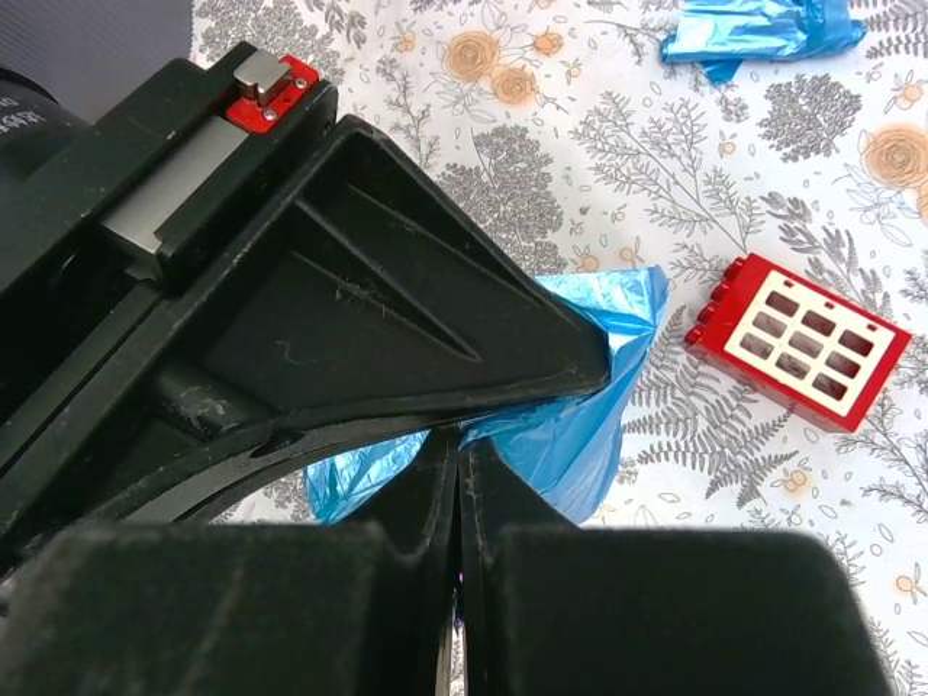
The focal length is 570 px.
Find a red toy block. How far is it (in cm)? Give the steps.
Location: (822, 355)
Edges: (766, 394), (825, 291)
Span in pixels = sqrt((825 - 766)^2 + (394 - 291)^2) = 119 px
Real span: about 6.6 cm
Depth = focal length * real span / span in pixels = 570 * 6.6 / 119 = 31.6 cm
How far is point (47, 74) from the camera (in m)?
0.381
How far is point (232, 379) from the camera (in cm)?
10.4
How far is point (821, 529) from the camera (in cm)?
33.3
